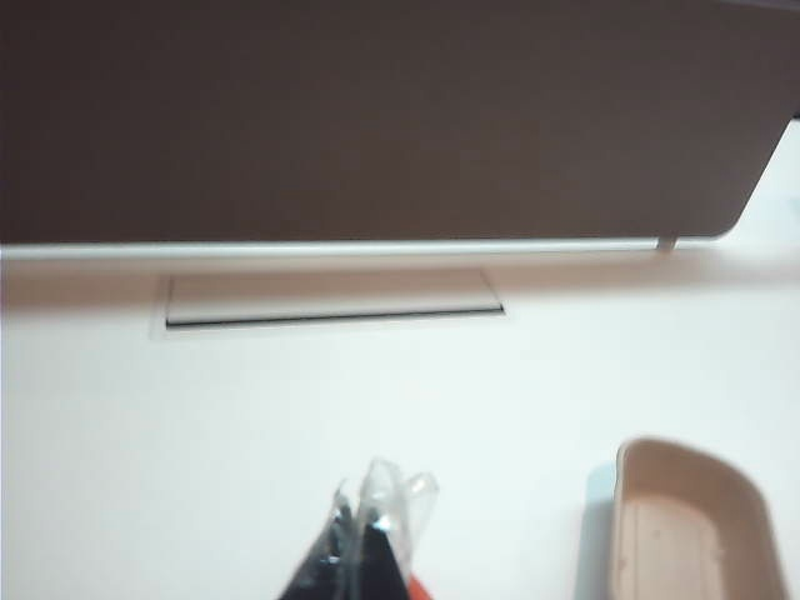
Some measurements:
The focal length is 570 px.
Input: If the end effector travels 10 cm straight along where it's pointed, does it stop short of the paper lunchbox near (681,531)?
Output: yes
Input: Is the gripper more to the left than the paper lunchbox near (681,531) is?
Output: yes
